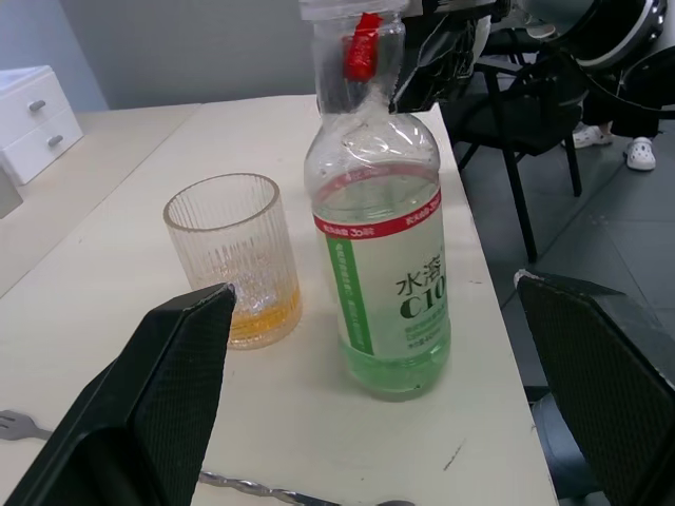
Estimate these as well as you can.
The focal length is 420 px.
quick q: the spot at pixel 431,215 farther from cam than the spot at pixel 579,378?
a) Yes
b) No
a
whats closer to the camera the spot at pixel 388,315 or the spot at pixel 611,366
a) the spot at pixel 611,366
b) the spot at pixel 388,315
a
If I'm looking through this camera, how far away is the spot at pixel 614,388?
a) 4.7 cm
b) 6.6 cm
b
